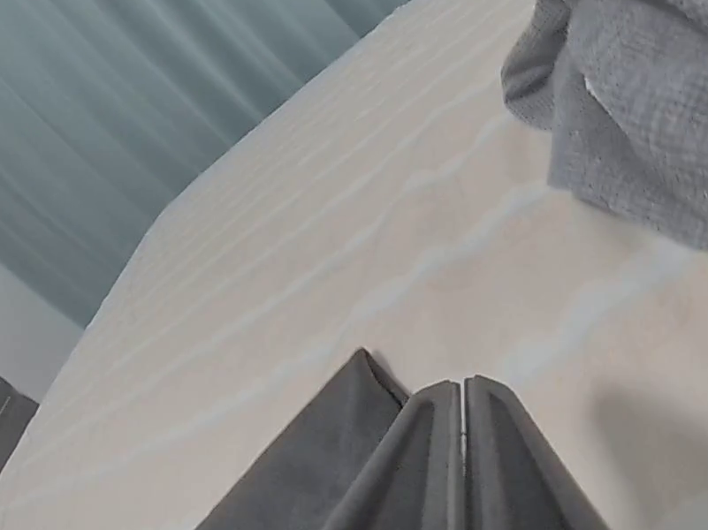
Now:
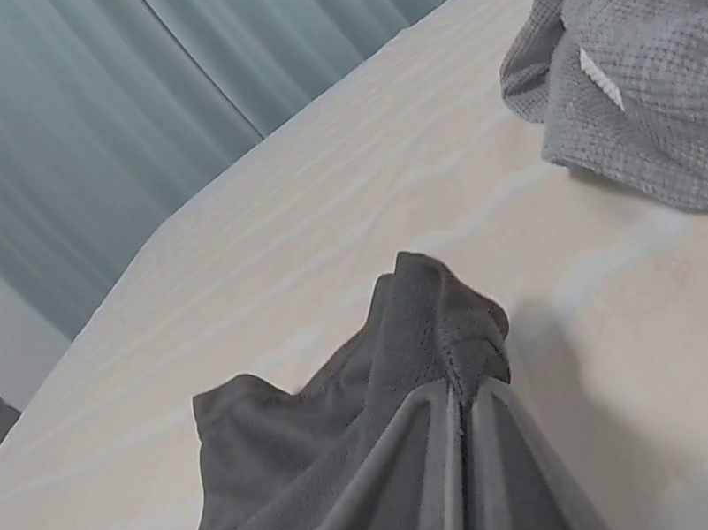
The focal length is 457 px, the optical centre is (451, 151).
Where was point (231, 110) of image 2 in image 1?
[228, 92]
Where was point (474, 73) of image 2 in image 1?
[473, 66]
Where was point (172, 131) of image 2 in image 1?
[170, 115]
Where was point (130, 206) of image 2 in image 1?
[131, 191]
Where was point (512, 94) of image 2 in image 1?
[514, 98]
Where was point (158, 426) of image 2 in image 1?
[181, 430]
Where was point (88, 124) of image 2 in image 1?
[86, 112]
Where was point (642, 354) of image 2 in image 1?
[643, 390]
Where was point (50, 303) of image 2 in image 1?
[58, 291]
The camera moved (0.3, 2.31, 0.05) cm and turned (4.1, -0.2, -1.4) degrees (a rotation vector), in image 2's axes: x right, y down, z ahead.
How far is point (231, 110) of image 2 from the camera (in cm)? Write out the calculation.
Match in image 1: (228, 92)
Lens distortion: too large to triangulate
Estimated depth ≈ 138.0 cm
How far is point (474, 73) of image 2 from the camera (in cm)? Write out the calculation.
Match in image 1: (473, 66)
Lens distortion: small
Corrected for the turn = (473, 66) rotated by (-4.1, 0.2, 1.4) degrees = (476, 100)
Parallax in y = 100 − 73 = 27 px
Pixels from centre = 100 − 151 = -51 px
Depth = (focal length × move down − pixels from centre × move ahead) ÷ parallax = (457 × 2.31 − (-51) × 0.05) ÷ 27 = (1055.67 − (-2.55)) ÷ 27 = 1058.22 ÷ 27 = 39.2 cm
